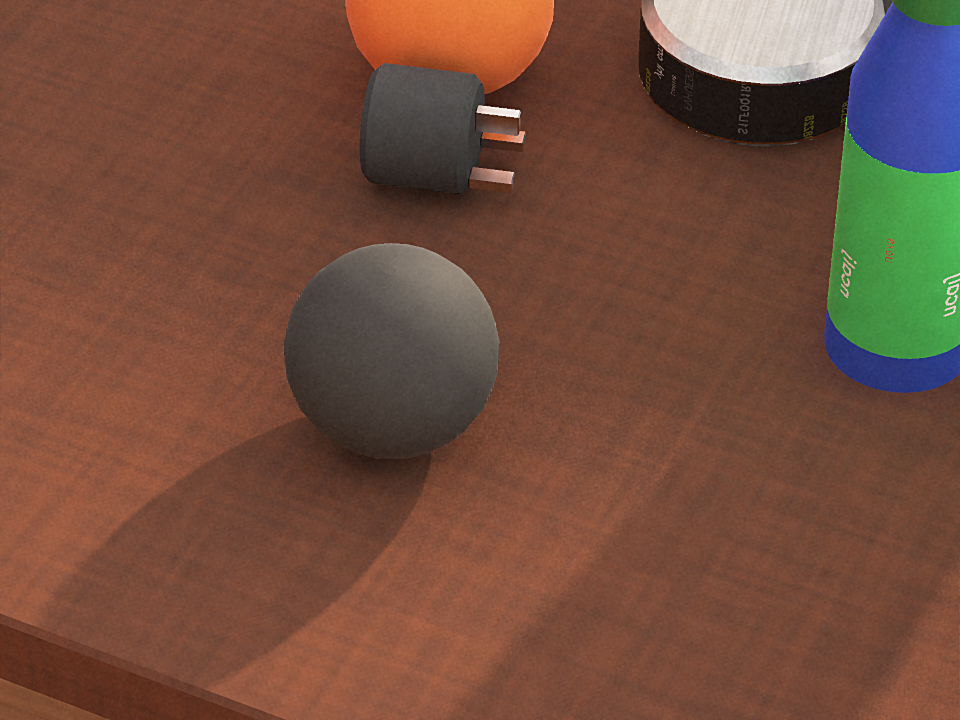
The plug at pixel (433, 131) appears at a camera distance of 110.5 cm.
Looking through the camera, the ball at pixel (391, 351) is about 99.3 cm away.
Along the camera's viewing axis, the can at pixel (754, 64) is 113.0 cm out.
The range from the camera to point (853, 556) is 101.0 cm.
In camera coordinates, point (798, 355) has a depth of 107.5 cm.
From where the picture was taken, point (365, 212) is about 112.6 cm away.
